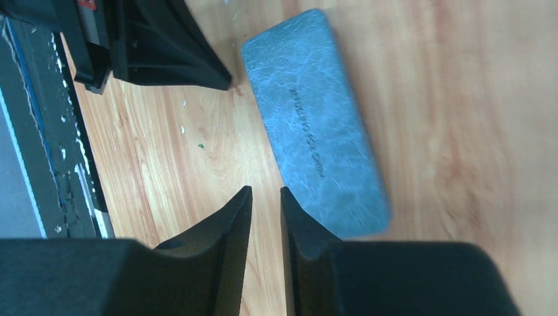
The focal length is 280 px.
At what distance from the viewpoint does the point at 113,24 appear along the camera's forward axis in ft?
0.50

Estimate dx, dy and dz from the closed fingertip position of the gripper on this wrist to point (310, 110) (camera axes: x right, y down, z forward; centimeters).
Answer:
(2.9, -5.1, 4.8)

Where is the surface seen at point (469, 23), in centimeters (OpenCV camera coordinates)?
(12.7, -8.7, 18.4)

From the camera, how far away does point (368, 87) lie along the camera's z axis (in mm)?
213

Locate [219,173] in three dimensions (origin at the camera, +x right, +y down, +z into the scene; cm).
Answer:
(-5.5, 1.7, 27.5)

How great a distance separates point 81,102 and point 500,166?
0.41m

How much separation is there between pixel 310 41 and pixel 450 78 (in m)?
0.10

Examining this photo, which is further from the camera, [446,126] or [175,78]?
[175,78]

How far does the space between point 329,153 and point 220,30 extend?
146 millimetres

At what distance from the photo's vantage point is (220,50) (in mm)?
250

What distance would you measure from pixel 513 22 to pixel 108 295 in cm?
24.3

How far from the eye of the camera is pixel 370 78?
212mm

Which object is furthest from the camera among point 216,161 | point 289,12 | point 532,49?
point 216,161

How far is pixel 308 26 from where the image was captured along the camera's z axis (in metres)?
0.19

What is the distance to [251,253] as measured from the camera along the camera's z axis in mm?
279

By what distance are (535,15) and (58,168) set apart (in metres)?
0.48

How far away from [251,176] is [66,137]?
9.89 inches

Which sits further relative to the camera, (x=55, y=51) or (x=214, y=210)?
(x=55, y=51)

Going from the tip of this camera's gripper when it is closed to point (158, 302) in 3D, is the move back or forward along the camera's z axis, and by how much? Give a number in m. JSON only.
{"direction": "back", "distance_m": 0.102}

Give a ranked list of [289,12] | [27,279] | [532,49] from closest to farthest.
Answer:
[27,279] → [532,49] → [289,12]

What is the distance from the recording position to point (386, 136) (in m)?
0.21

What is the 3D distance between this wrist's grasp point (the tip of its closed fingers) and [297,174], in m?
0.06

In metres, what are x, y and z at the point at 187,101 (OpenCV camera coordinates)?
(-0.086, -0.053, 0.272)

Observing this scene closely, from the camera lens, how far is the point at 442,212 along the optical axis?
0.21 meters

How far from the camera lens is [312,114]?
19.7cm

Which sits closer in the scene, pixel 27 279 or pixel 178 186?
pixel 27 279

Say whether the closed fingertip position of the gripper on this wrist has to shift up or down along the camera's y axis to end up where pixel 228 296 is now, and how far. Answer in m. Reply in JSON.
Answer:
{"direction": "down", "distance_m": 0.026}
